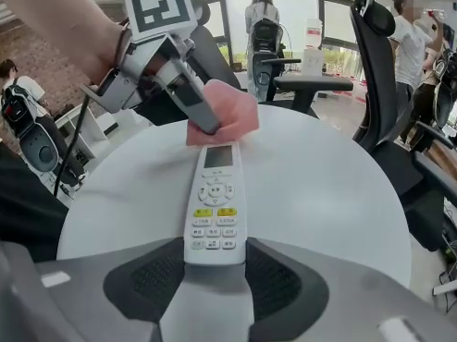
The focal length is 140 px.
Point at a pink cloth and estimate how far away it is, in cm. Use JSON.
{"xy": [224, 120], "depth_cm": 18.8}
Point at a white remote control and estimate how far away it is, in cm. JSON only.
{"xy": [216, 205], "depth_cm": 12.2}
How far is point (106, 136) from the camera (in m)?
2.360
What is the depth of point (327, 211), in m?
0.119
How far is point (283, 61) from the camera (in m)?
0.652
